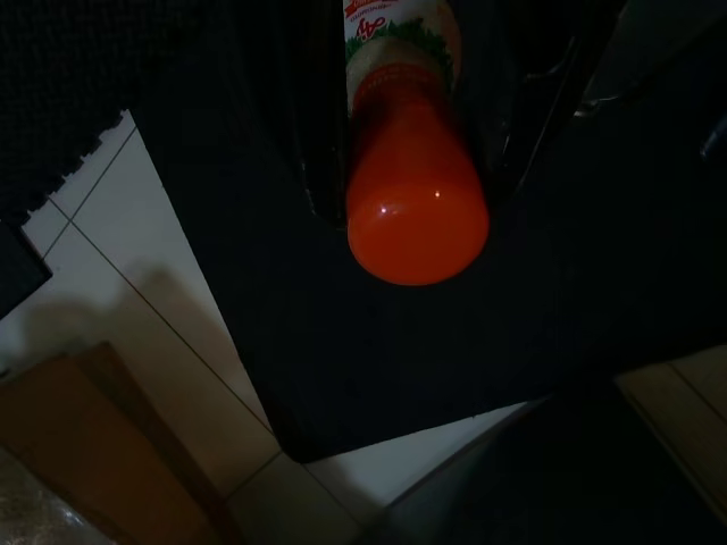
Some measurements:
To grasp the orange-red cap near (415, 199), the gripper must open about 0.9 inches.
